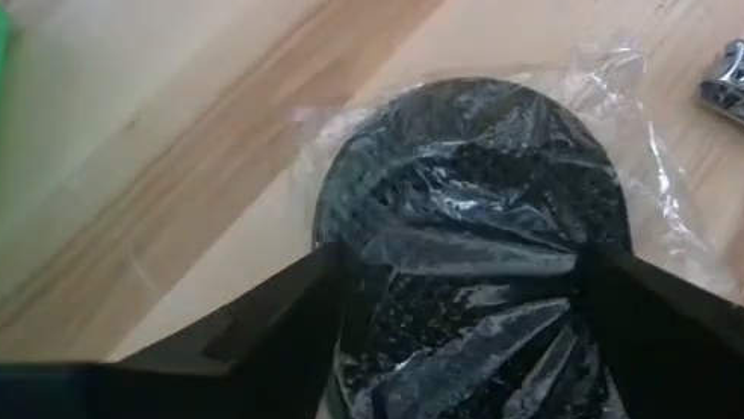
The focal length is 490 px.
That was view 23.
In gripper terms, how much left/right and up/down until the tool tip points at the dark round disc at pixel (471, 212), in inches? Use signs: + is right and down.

-0.1, -0.6

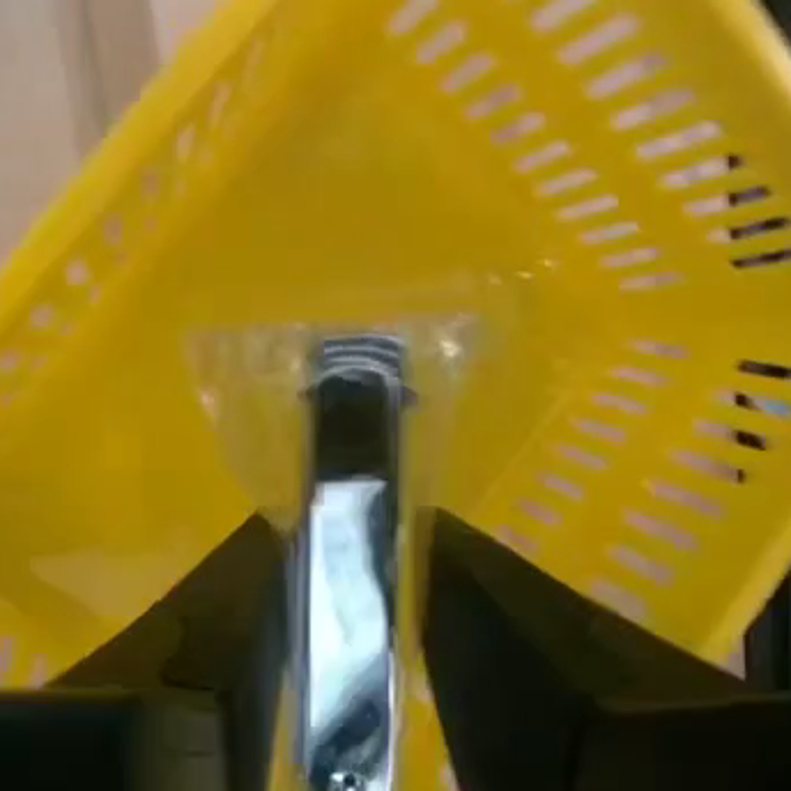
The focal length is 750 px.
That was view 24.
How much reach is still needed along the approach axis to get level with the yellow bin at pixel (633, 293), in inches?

2.0

